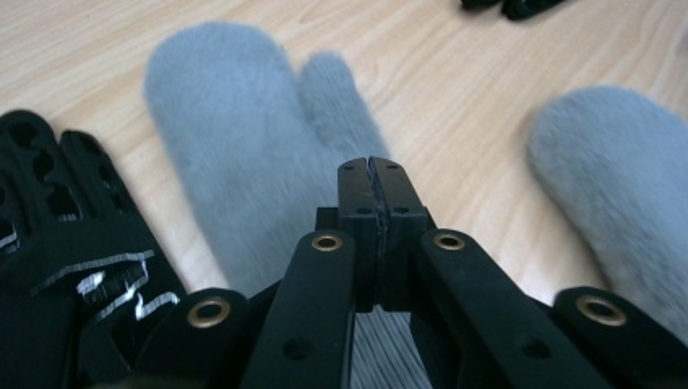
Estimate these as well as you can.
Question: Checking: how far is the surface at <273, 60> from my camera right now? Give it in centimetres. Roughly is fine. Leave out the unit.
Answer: 21

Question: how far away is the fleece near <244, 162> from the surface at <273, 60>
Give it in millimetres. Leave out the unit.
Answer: 71

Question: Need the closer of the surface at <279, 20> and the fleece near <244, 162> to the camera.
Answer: fleece near <244, 162>

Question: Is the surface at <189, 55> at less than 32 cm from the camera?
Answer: yes

